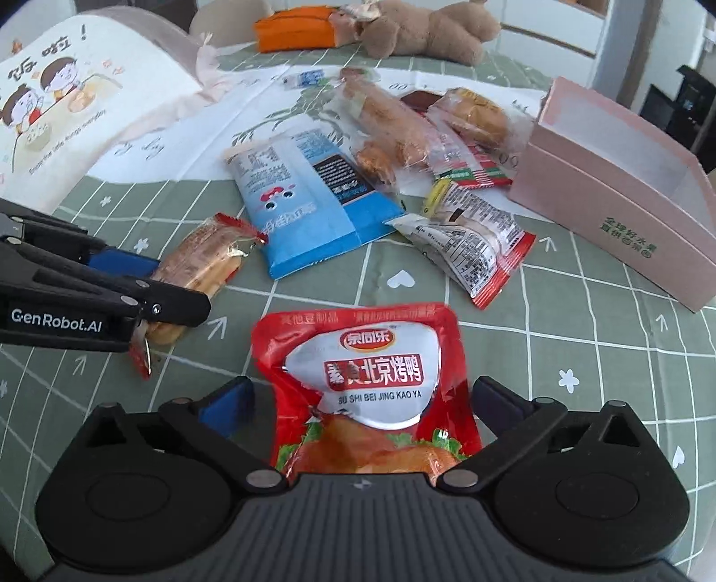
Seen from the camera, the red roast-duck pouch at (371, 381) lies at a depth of 11.7 cm.
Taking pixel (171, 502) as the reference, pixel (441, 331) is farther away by 8.6 cm.
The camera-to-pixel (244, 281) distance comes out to 18.7 cm.
